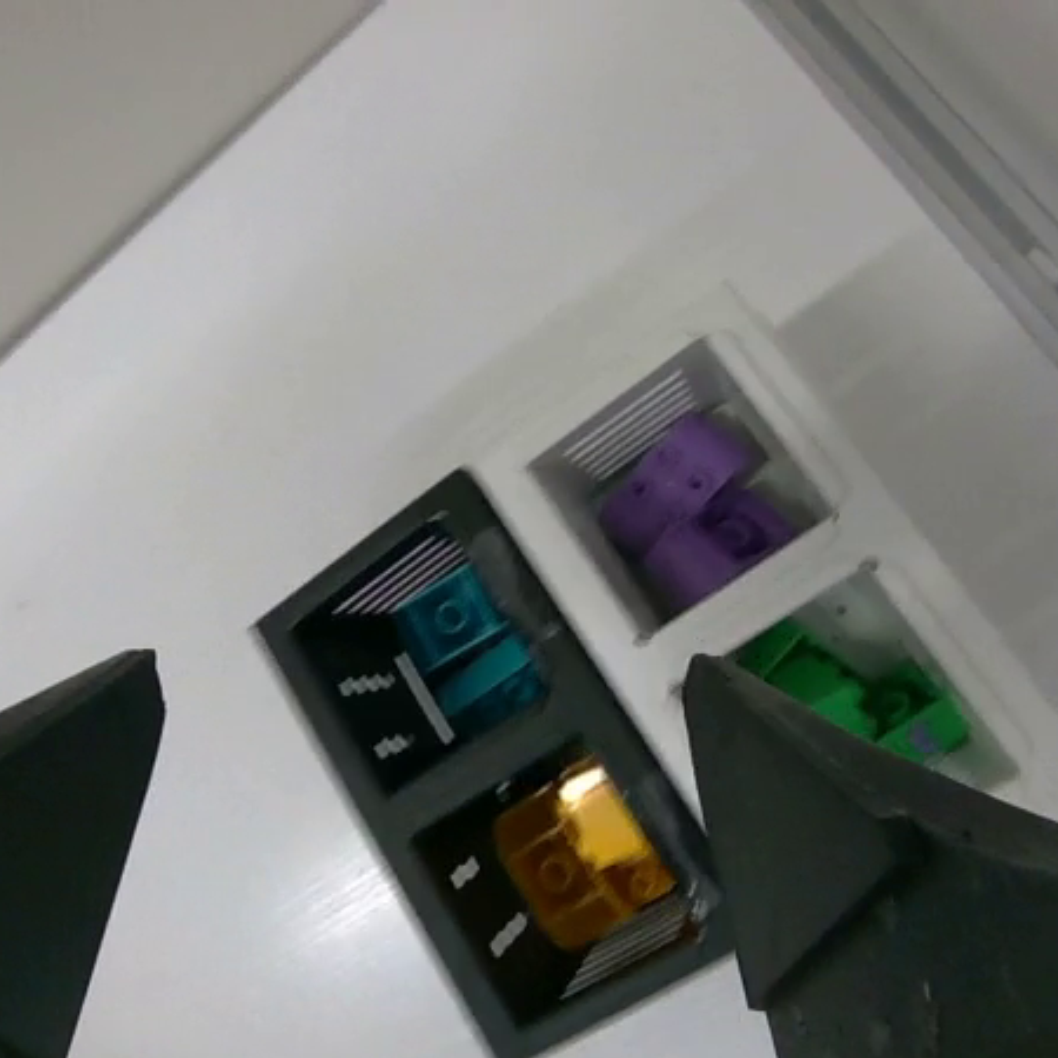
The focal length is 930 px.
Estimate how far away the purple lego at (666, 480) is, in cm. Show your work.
Physical size ~ 3.0 cm
Edge pixels: (644, 458), (697, 512)
Size in pixels = sqrt((697 - 644)**2 + (512 - 458)**2) = 76 px
Distance = focal length * physical size / size in pixels = 930 * 3.0 / 76 = 36.7 cm
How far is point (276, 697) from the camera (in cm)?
50.5
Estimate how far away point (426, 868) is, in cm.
33.2
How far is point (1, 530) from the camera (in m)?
0.586
